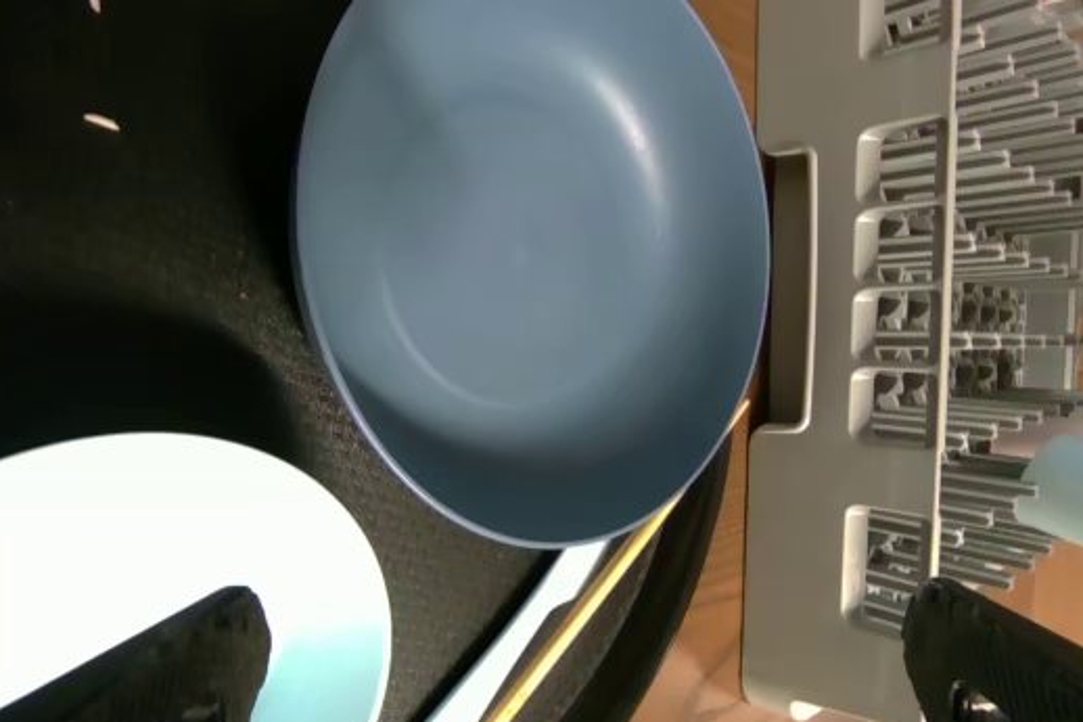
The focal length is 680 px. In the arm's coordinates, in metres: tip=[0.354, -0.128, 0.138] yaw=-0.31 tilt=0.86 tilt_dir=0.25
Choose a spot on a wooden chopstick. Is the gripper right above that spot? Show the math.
Wooden chopstick: at (525, 687)
Where the gripper would land: (302, 501)
Error right in the image: about 0.100 m
Error up in the image: about -0.094 m
Image right, in the arm's axes = (cos(yaw), sin(yaw)) = (cos(-0.31), sin(-0.31)) = (0.952, -0.305)
Image up, in the arm's axes = (-sin(yaw), cos(yaw)) = (0.305, 0.952)
Move = error right * image right + error up * image up = 0.100 * (0.952, -0.305) + (-0.094) * (0.305, 0.952) = (0.067, -0.120) m
Goal = tip + move = (0.354, -0.128) + (0.067, -0.120) = (0.421, -0.248) m
Distance to move = sqrt(0.067^2 + (-0.120)^2) = 0.137 m
Lined up (within 0.02 m)? 0.137 >= 0.02, so no
